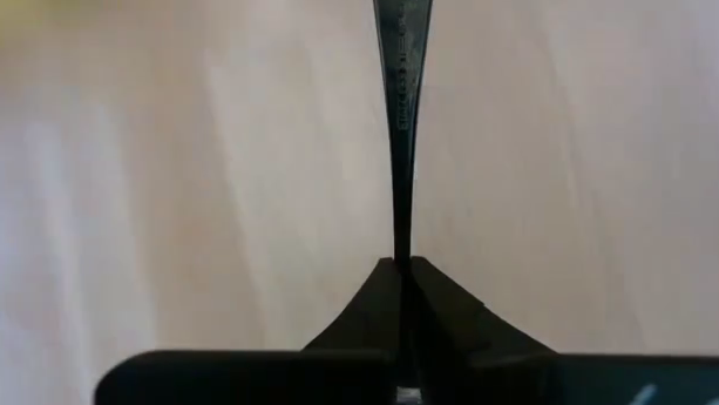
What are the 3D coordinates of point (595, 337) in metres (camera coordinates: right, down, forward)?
(0.084, 0.048, 0.133)

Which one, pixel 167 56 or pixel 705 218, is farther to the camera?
pixel 167 56

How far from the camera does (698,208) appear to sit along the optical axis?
0.13 metres

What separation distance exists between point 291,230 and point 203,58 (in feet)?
0.28

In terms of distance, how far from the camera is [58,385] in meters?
0.17

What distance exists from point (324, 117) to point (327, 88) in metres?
0.01

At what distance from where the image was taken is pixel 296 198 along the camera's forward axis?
15.7cm

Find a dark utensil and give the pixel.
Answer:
(399,133)

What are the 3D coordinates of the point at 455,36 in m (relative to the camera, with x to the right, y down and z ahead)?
(0.038, -0.065, 0.149)

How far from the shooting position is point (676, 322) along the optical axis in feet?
0.42

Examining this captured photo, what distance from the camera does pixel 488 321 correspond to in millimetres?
68

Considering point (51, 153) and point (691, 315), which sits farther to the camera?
point (51, 153)

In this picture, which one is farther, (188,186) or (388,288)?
(188,186)

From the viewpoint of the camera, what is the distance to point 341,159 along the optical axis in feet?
0.51

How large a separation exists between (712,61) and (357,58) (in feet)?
0.42

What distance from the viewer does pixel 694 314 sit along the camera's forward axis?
0.13 m

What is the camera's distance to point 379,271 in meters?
0.09

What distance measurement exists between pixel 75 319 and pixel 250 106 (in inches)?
4.94
